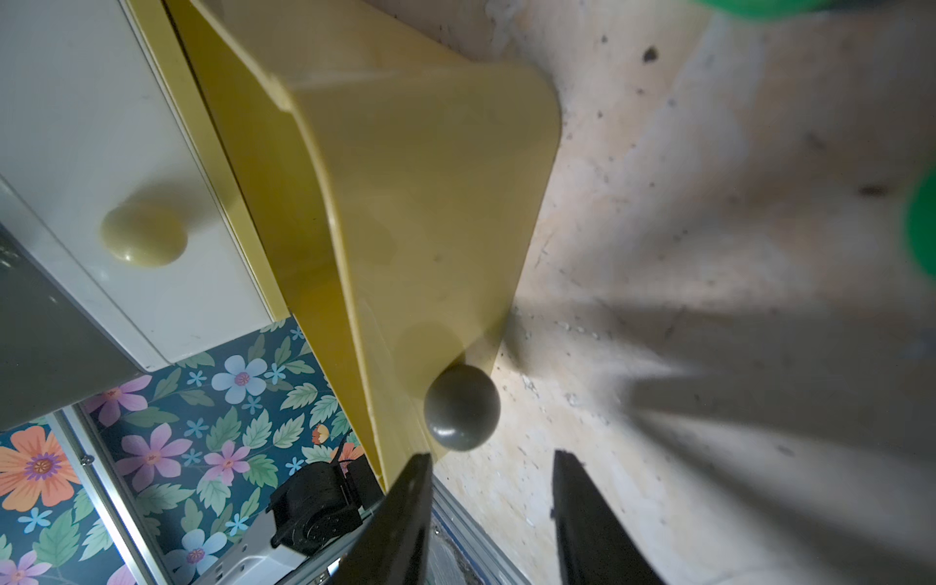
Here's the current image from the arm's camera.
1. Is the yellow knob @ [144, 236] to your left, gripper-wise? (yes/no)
Yes.
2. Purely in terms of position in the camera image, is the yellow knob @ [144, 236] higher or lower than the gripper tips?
The yellow knob @ [144, 236] is higher in the camera image.
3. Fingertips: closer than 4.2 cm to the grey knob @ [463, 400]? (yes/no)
Yes.
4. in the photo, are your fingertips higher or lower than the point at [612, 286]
The fingertips are lower in the photo.
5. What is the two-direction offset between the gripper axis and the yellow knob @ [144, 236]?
Go 6.0 in left and 1.6 in up.
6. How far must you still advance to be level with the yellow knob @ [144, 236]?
3.0 in ahead.
